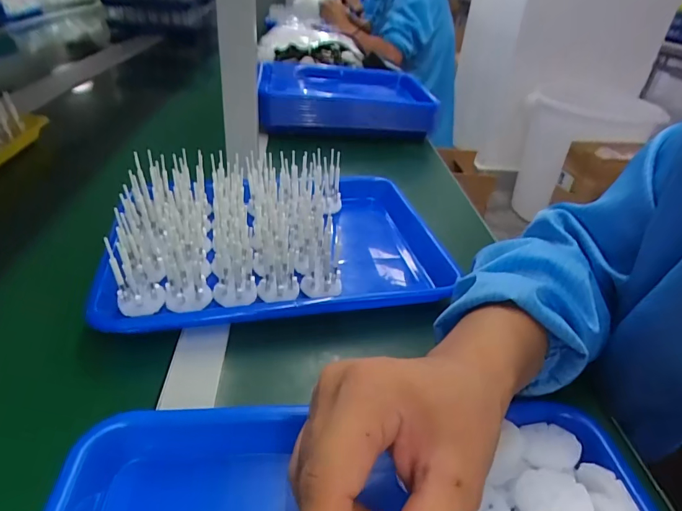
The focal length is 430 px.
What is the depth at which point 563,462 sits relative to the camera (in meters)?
0.26

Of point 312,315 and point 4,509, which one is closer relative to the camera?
point 312,315

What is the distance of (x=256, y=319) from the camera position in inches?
15.12

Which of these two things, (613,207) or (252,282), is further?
(252,282)

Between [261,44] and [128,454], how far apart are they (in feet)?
3.23

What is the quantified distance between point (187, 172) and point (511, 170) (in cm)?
201.8

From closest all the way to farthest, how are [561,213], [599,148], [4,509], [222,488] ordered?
[222,488], [561,213], [4,509], [599,148]

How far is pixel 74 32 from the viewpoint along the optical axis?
1.72 meters

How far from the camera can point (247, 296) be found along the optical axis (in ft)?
1.29

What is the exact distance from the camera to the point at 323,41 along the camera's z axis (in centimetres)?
115.2

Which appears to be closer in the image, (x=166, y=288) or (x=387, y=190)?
(x=166, y=288)

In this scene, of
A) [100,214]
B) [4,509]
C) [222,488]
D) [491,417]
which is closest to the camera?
[491,417]

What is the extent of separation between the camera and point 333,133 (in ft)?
2.52

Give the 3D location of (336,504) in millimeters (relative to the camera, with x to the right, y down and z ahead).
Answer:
(-2, 89, 154)

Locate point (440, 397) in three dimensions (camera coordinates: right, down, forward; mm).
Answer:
(45, 65, 197)

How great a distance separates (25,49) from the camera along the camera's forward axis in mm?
1842

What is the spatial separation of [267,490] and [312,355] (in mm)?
118

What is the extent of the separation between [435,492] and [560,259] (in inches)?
8.32

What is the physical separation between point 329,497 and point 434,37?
1.90 m

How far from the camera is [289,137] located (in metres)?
0.78

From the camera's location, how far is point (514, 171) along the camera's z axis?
2.19m

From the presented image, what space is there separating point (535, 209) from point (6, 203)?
2344mm

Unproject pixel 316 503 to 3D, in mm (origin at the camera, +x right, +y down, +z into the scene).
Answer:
(-9, 89, 155)
